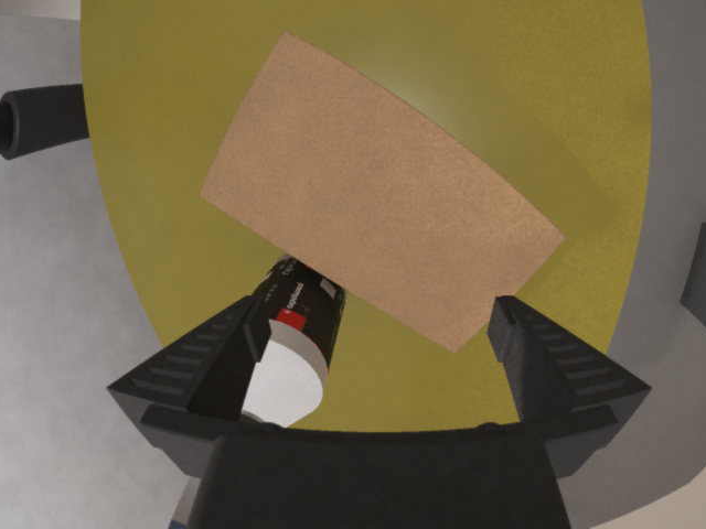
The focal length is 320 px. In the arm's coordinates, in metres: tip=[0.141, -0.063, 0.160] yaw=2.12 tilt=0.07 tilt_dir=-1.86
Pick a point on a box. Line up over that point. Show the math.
Box: pixel (375, 195)
Where the gripper would land: (386, 219)
Gap right in the picture ~ -0.006 m
Gap up in the picture ~ 0.014 m
Picture right, in the arm's axes = (cos(yaw), sin(yaw)) = (cos(2.12), sin(2.12)) = (-0.522, 0.853)
Picture up, in the arm's axes = (-sin(yaw), cos(yaw)) = (-0.853, -0.522)
Move = gap right * picture right + gap up * picture up = -0.006 * (-0.522, 0.853) + 0.014 * (-0.853, -0.522) = (-0.009, -0.012) m
Target = tip + move = (0.141, -0.063) + (-0.009, -0.012) = (0.132, -0.075) m
Length of the move = sqrt((-0.009)**2 + (-0.012)**2) = 0.015 m
Lined up before moving (within 0.02 m)? 0.015 < 0.02, so yes
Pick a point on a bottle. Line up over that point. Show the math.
Bottle: pixel (293, 343)
Where the gripper would land: (386, 219)
Gap right in the picture ~ -0.045 m
Gap up in the picture ~ -0.045 m
Picture right, in the arm's axes = (cos(yaw), sin(yaw)) = (cos(2.12), sin(2.12)) = (-0.522, 0.853)
Picture up, in the arm's axes = (-sin(yaw), cos(yaw)) = (-0.853, -0.522)
Move = gap right * picture right + gap up * picture up = -0.045 * (-0.522, 0.853) + (-0.045) * (-0.853, -0.522) = (0.062, -0.015) m
Target = tip + move = (0.141, -0.063) + (0.062, -0.015) = (0.203, -0.078) m
Length of the move = sqrt(0.062**2 + (-0.015)**2) = 0.064 m
Lined up before moving (within 0.02 m)? 0.064 >= 0.02, so no
